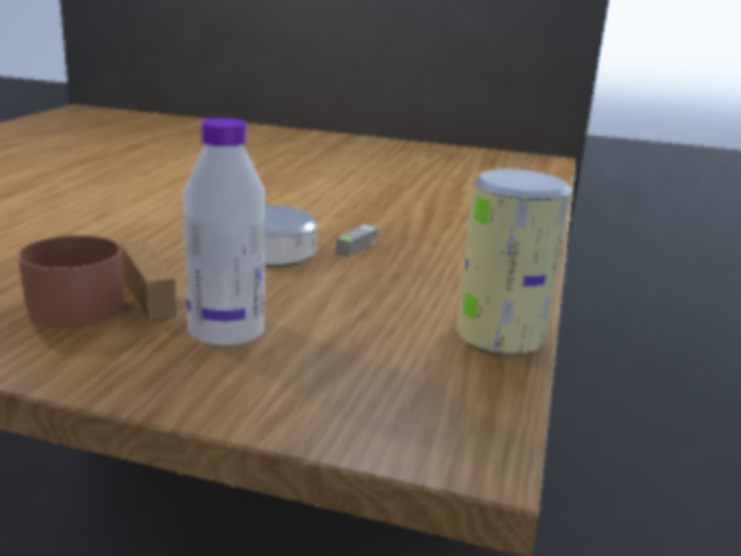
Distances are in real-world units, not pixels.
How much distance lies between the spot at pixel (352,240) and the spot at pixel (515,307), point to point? 22.5 cm.
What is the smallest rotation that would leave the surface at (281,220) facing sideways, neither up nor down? 89°.
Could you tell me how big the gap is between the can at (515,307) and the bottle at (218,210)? 14.4 cm.
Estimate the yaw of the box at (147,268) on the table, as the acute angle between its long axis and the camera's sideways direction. 61°.
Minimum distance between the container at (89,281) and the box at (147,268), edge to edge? 0.9 cm.
